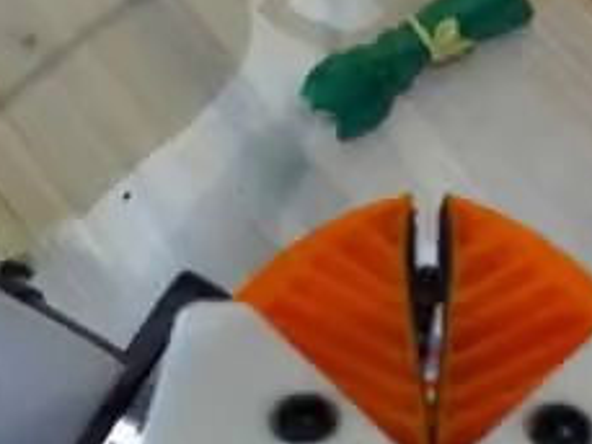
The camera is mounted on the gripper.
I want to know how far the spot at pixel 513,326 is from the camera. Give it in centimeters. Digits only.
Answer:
13.6
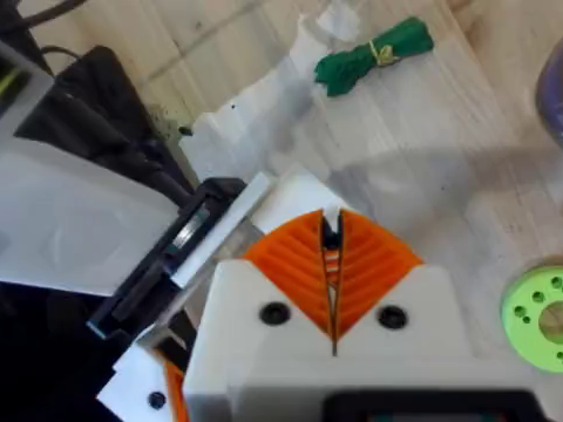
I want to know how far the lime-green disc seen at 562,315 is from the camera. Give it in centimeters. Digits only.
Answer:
35.0
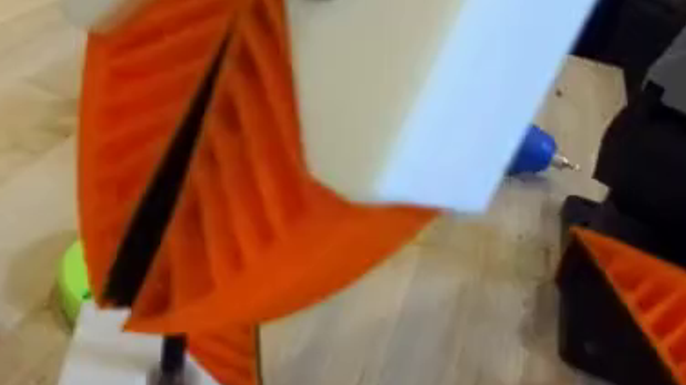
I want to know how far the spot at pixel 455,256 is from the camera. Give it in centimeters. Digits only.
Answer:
49.3
